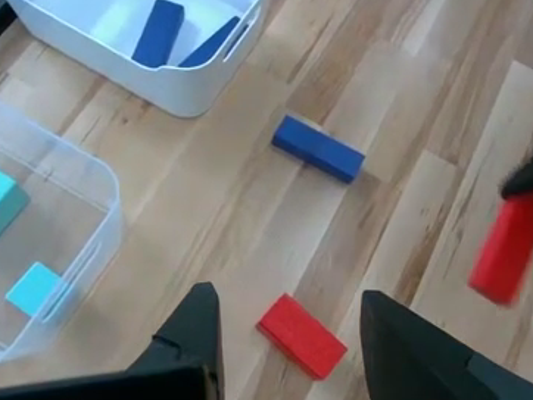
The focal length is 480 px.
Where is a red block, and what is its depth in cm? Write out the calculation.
Position in the image: (289, 325)
Endpoints: (270, 309), (333, 365)
Span in the image = sqrt((333 - 270)^2 + (365 - 309)^2) = 84 px
Physical span ≈ 5.9 cm
Depth = focal length * physical span / span in the image = 480 * 5.9 / 84 = 33.7 cm
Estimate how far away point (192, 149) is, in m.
0.39
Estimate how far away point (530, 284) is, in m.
0.41
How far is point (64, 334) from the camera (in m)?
0.34
